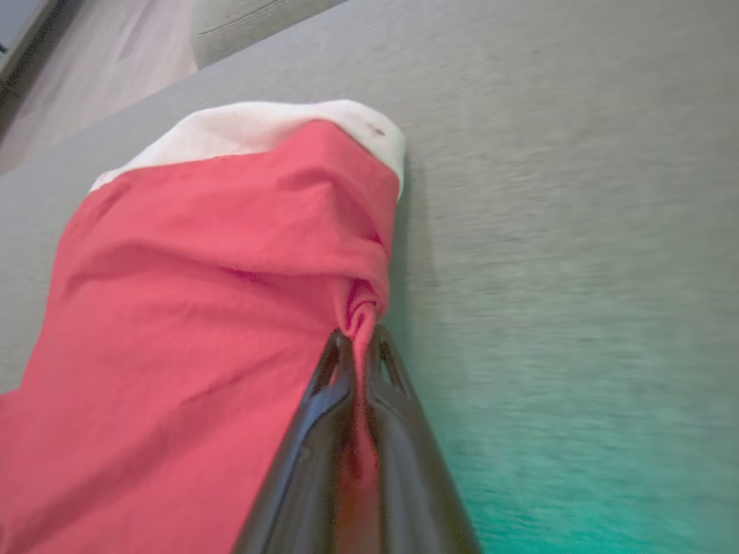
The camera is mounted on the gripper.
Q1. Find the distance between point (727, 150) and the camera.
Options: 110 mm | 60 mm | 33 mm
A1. 110 mm

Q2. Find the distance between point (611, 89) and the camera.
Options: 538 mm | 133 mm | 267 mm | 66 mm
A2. 133 mm

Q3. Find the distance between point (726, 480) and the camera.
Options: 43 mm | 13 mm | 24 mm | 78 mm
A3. 78 mm

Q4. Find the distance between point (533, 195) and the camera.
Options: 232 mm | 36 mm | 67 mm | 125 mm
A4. 125 mm

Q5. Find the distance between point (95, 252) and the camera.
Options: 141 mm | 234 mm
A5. 141 mm

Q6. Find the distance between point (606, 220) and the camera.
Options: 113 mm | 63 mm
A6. 113 mm

